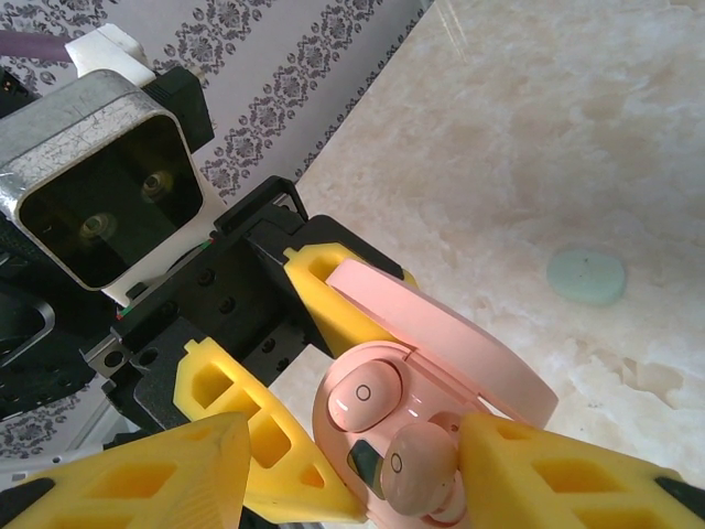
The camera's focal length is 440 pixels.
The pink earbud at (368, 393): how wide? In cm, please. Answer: around 1.4 cm
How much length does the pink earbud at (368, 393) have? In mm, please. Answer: around 21 mm
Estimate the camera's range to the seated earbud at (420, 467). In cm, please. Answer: around 9.1 cm
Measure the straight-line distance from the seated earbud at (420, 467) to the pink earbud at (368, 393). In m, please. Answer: around 0.026 m
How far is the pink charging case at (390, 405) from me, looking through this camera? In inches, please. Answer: around 4.4 in
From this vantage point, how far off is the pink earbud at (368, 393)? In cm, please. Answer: around 11.3 cm
